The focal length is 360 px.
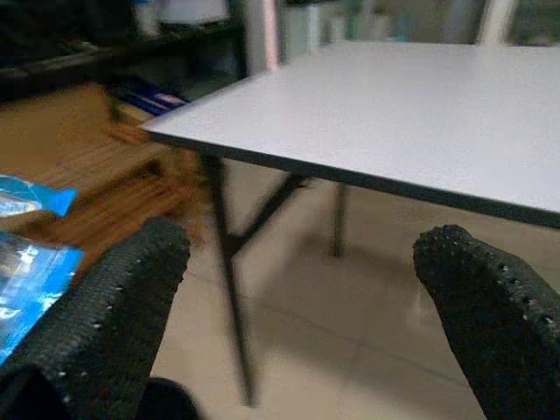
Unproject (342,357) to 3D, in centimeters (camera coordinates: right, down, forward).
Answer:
(16.3, 38.8, 91.9)

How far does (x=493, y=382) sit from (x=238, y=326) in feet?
2.143

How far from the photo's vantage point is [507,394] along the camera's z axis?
0.068 metres

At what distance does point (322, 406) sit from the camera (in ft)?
2.710

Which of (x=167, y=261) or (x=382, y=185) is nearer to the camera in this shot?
(x=167, y=261)

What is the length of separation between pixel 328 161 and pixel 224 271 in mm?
326

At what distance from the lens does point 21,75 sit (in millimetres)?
912

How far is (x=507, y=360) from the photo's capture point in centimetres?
6.8

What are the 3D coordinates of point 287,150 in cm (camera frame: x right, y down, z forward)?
(0.9, -6.5, 39.5)

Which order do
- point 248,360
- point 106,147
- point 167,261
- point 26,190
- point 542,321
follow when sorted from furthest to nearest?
point 106,147
point 248,360
point 26,190
point 167,261
point 542,321

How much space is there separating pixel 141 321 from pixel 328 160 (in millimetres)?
318

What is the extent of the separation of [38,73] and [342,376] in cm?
111.9

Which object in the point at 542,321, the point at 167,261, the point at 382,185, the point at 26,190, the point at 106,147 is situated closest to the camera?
the point at 542,321

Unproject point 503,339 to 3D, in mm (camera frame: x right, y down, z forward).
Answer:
(44, 26, 69)

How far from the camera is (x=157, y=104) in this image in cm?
125.7

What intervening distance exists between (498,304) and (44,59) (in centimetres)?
122.1

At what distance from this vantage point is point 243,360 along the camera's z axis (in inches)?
28.84

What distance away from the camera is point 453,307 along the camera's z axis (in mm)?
86

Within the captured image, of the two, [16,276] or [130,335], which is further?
[16,276]

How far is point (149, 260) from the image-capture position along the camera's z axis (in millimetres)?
77

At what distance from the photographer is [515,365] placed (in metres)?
0.066

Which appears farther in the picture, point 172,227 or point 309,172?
point 309,172
